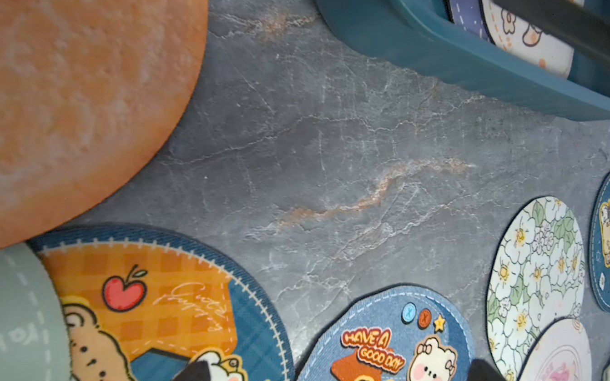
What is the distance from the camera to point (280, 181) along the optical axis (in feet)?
0.575

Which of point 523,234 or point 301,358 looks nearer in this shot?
point 301,358

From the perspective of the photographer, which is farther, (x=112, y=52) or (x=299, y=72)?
(x=299, y=72)

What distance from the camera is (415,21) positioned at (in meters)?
0.129

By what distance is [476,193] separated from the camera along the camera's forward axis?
0.245 meters

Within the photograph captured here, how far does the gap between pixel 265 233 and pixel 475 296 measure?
0.636 feet

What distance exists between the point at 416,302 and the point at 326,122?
138 millimetres

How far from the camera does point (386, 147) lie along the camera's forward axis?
8.08 inches

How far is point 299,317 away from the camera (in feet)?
0.593

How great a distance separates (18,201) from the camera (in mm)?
126

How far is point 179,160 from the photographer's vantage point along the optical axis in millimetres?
155

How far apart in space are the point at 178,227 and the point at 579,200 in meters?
0.403

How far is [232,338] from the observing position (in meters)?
0.163

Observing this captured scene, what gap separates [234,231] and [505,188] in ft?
0.779

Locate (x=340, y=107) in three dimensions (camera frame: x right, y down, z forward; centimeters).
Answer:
(2.2, -4.7, 19.0)

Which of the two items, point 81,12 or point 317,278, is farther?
point 317,278

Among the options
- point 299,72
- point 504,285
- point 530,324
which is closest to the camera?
point 299,72

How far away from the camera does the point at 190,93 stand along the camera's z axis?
0.150 meters

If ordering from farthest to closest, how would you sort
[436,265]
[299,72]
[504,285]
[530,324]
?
[530,324]
[504,285]
[436,265]
[299,72]

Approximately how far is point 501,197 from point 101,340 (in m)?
0.295

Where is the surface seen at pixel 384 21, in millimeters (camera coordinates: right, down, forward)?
(37, -73, 143)

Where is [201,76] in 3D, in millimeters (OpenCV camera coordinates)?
(-50, -52, 159)

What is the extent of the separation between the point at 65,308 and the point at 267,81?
0.448ft
